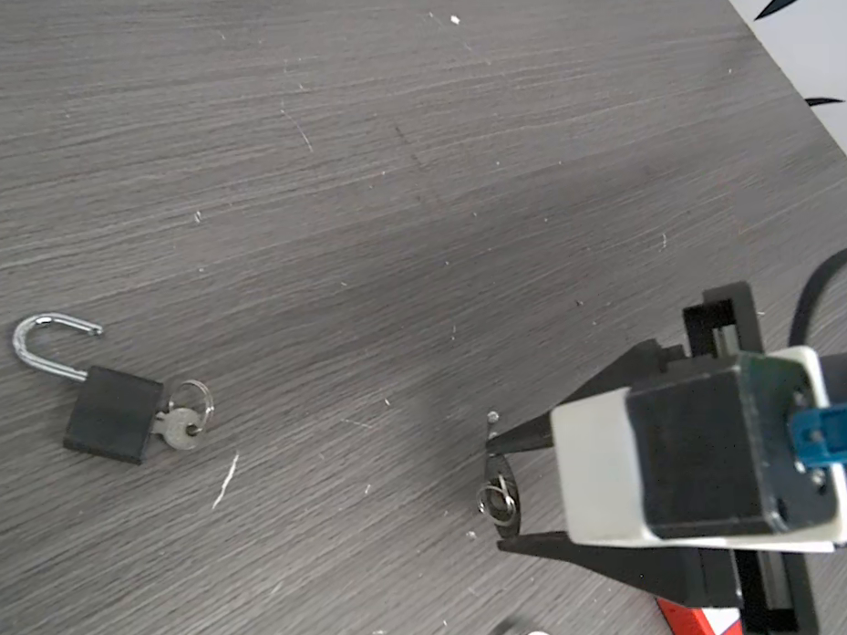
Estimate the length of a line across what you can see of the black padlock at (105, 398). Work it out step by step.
Physical span ≈ 7.8 cm
Endpoints: (13, 346), (192, 448)
Span in pixels = sqrt((192 - 13)^2 + (448 - 346)^2) = 206 px
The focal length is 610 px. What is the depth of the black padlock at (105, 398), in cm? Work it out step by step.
Depth = focal length * physical span / span in pixels = 610 * 7.8 / 206 = 23.1 cm
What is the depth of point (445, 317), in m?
0.34
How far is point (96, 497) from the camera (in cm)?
23.4
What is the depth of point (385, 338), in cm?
31.4
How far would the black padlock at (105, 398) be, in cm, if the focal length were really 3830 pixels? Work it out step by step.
Depth = focal length * physical span / span in pixels = 3830 * 7.8 / 206 = 145.0 cm
